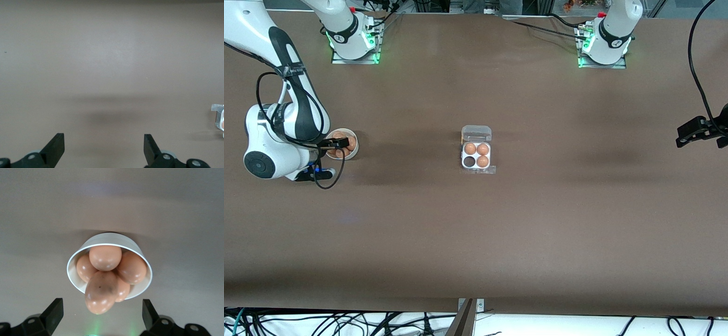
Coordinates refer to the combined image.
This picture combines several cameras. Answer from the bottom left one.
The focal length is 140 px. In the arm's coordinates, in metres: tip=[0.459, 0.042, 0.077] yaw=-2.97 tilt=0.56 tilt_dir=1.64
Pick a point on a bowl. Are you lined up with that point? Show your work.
Bowl: at (140, 252)
Where the gripper would land: (103, 301)
Gap right in the image: about 0.044 m
Gap up in the image: about 0.039 m
Image right, in the arm's axes = (cos(yaw), sin(yaw)) = (cos(-2.97), sin(-2.97)) = (-0.985, -0.171)
Image up, in the arm's axes = (-sin(yaw), cos(yaw)) = (0.171, -0.985)
Move = gap right * image right + gap up * image up = 0.044 * (-0.985, -0.171) + 0.039 * (0.171, -0.985) = (-0.037, -0.046) m
New position = tip + move = (0.459, 0.042) + (-0.037, -0.046) = (0.422, -0.004) m
Length of the move = sqrt((-0.037)^2 + (-0.046)^2) = 0.059 m
Lined up (within 0.02 m)? 0.059 >= 0.02, so no
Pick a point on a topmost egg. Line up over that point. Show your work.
Topmost egg: at (101, 291)
Where the gripper would land: (103, 301)
Gap right in the image: about -0.002 m
Gap up in the image: about 0.018 m
Image right, in the arm's axes = (cos(yaw), sin(yaw)) = (cos(-2.97), sin(-2.97)) = (-0.985, -0.171)
Image up, in the arm's axes = (-sin(yaw), cos(yaw)) = (0.171, -0.985)
Move = gap right * image right + gap up * image up = -0.002 * (-0.985, -0.171) + 0.018 * (0.171, -0.985) = (0.005, -0.017) m
New position = tip + move = (0.459, 0.042) + (0.005, -0.017) = (0.464, 0.025) m
Length of the move = sqrt(0.005^2 + (-0.017)^2) = 0.018 m
Lined up to begin with (within 0.02 m)? 0.018 < 0.02, so yes
